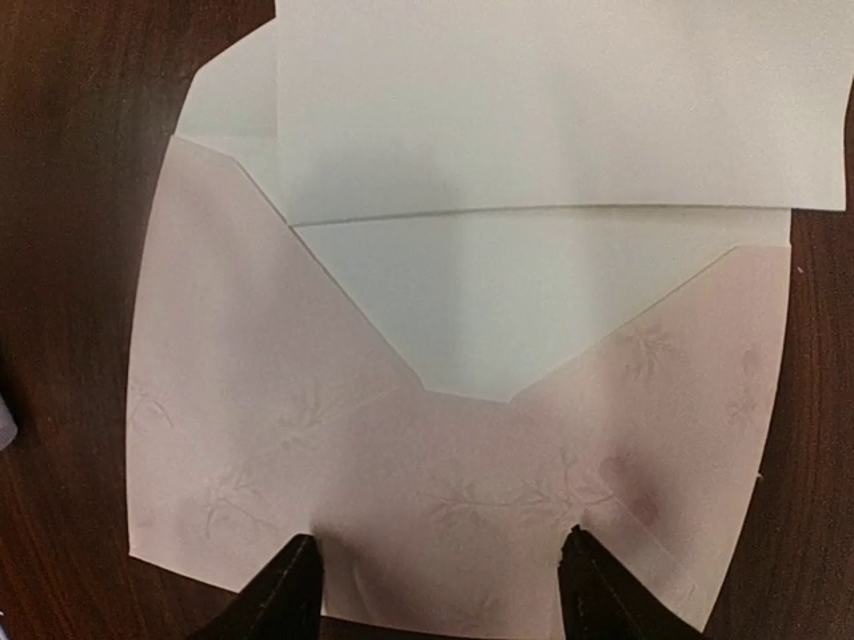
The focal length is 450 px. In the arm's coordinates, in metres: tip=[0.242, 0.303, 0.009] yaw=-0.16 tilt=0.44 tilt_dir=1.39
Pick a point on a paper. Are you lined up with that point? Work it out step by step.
Paper: at (280, 423)
Going straight down, the gripper lands at: (440, 556)
Offset right in the image ≈ -0.035 m
Offset up in the image ≈ 0.032 m
Image right, in the arm's axes = (cos(yaw), sin(yaw)) = (cos(-0.16), sin(-0.16)) = (0.987, -0.159)
Image up, in the arm's axes = (-sin(yaw), cos(yaw)) = (0.159, 0.987)
Move = offset right · image right + offset up · image up = -0.035 · (0.987, -0.159) + 0.032 · (0.159, 0.987) = (-0.029, 0.037) m
Target = tip + move = (0.242, 0.303) + (-0.029, 0.037) = (0.213, 0.340) m
Distance to move = √((-0.029)² + 0.037²) = 0.047 m
Lined up (within 0.02 m)? 0.047 ≥ 0.02, so no
